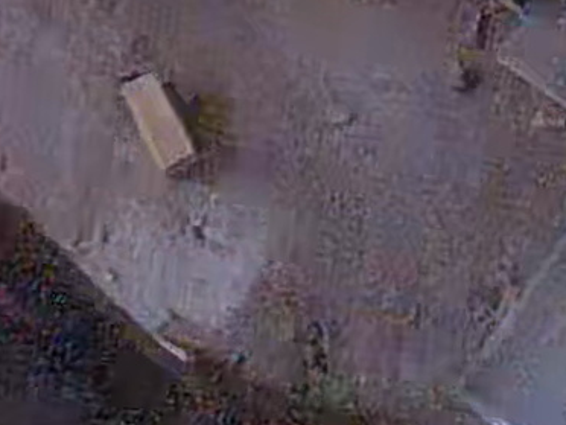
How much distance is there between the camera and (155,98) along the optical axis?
1.262 m

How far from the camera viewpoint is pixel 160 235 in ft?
4.041

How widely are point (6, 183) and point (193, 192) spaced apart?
0.230m

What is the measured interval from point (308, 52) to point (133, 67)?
0.735 ft

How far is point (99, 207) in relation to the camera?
1.255 m

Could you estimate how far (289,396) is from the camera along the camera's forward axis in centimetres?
103.3

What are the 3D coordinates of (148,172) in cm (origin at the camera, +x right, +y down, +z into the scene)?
(-16.5, -4.9, 125.7)

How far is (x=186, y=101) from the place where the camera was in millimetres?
1280

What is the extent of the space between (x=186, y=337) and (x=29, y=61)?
387 mm

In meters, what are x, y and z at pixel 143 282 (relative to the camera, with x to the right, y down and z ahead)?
(-0.167, 0.085, 1.226)

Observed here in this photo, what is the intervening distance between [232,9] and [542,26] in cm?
40.6

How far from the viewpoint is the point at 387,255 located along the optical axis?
1.275m

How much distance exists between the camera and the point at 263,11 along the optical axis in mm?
1316

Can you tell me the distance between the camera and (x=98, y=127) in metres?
1.272

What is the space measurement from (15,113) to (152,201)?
0.643 feet

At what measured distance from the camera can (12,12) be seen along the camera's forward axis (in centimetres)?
123.5

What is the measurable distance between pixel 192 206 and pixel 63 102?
20.9 centimetres

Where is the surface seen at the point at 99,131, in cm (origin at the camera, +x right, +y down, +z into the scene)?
(-22.6, -10.0, 126.9)
